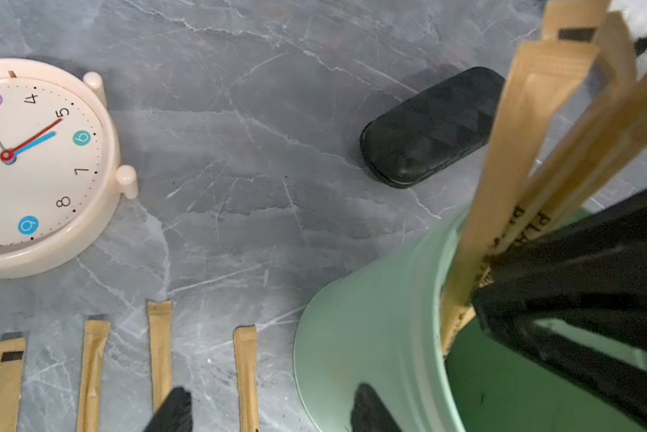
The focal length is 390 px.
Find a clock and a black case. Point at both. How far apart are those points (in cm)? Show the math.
Clock: at (0, 166), depth ≈ 22.8 cm
Black case: at (432, 123), depth ≈ 30.1 cm
Difference in the image plane ≈ 28.5 cm
Depth difference = 30.1 - 22.8 = 7.3 cm
Distance = √(difference in the image plane² + depth difference²) = √(28.5² + 7.3²) = 29.4 cm
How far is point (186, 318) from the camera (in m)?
0.244
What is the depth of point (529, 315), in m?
0.100
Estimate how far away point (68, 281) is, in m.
0.238
